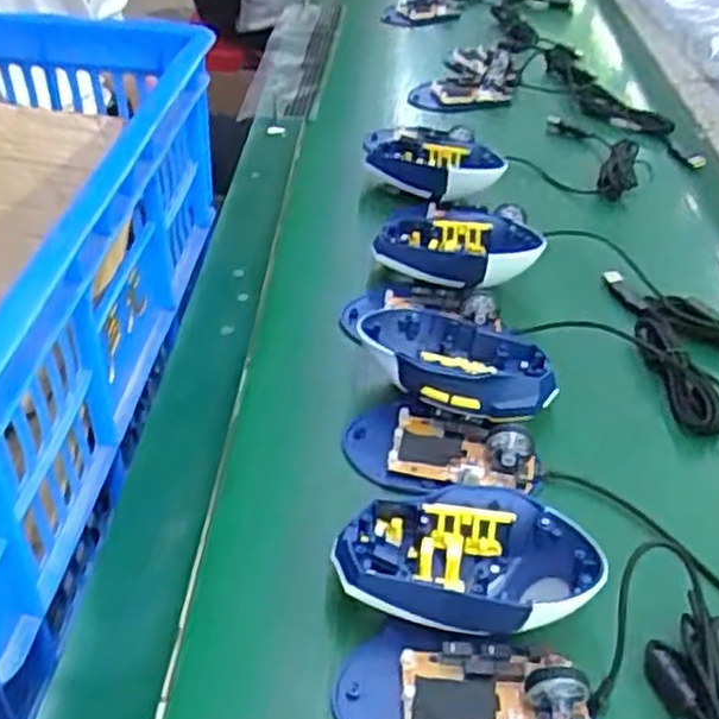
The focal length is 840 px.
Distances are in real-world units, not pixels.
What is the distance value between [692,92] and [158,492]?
0.749 metres

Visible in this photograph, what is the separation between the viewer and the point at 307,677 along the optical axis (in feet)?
1.274

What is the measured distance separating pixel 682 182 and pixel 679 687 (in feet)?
1.755

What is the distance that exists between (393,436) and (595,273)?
0.246m

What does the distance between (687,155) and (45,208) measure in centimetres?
57.4

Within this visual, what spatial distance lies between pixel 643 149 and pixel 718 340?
0.941 ft

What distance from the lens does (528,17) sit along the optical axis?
3.628 ft

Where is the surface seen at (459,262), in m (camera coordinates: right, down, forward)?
(0.068, -0.067, 0.575)

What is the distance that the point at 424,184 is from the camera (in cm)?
67.5

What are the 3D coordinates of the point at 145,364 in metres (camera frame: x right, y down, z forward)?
(-0.147, 0.003, 0.575)

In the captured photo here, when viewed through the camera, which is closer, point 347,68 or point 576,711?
point 576,711

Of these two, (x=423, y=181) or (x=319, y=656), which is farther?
(x=423, y=181)

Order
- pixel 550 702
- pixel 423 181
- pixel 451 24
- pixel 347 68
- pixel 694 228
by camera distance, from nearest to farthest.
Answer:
1. pixel 550 702
2. pixel 423 181
3. pixel 694 228
4. pixel 347 68
5. pixel 451 24

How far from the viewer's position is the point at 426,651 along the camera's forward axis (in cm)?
38.7

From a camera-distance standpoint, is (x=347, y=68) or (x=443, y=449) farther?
(x=347, y=68)

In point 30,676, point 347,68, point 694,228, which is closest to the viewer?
point 30,676

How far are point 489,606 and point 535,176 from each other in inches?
18.70

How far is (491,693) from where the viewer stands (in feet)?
1.240

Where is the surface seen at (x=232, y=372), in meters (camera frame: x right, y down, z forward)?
(-0.081, 0.008, 0.533)

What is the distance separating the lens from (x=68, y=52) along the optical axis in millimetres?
629

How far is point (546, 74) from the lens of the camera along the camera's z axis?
36.91 inches

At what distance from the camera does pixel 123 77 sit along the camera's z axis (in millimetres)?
643

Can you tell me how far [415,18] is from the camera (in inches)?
41.70
